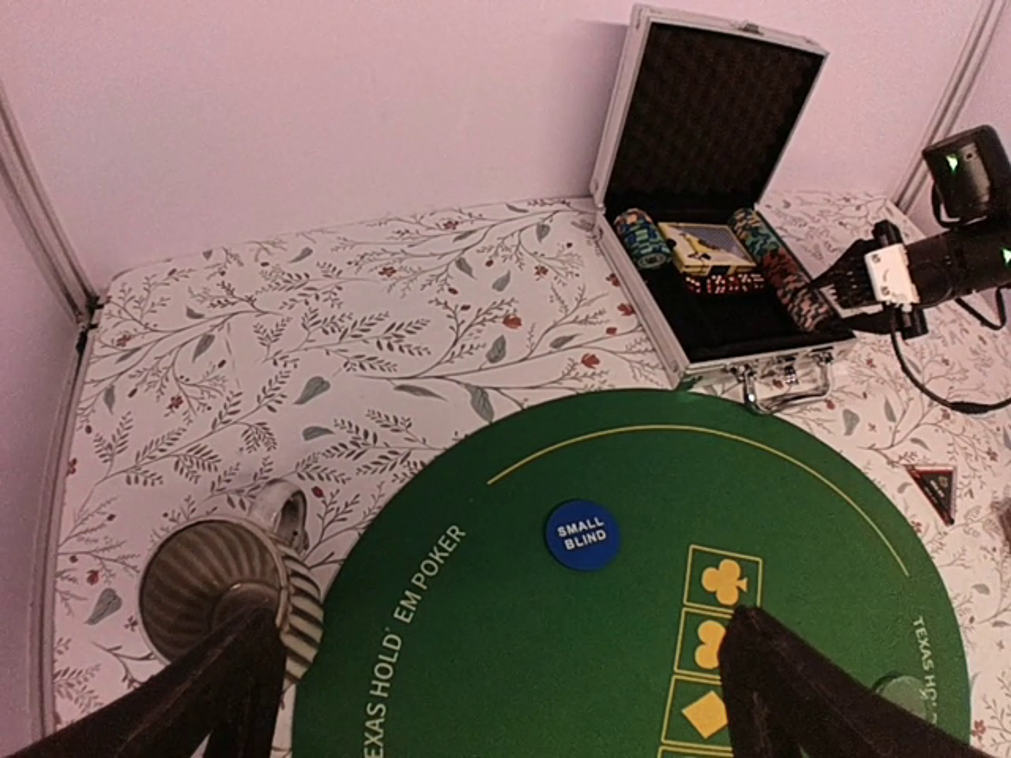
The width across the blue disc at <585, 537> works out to 5 centimeters.
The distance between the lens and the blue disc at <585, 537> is 33 centimeters.
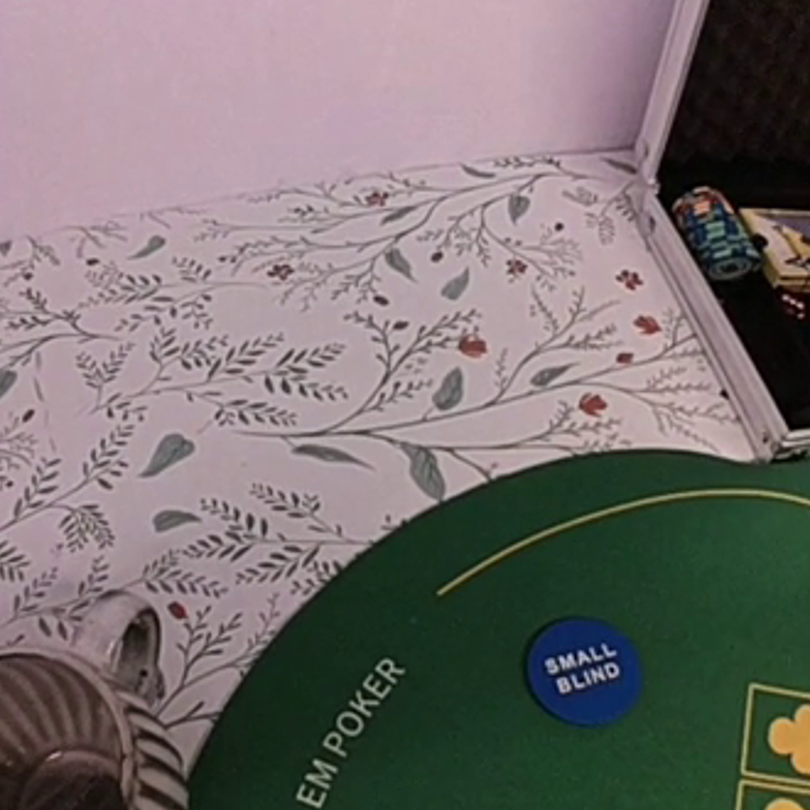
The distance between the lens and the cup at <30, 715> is 27 centimeters.
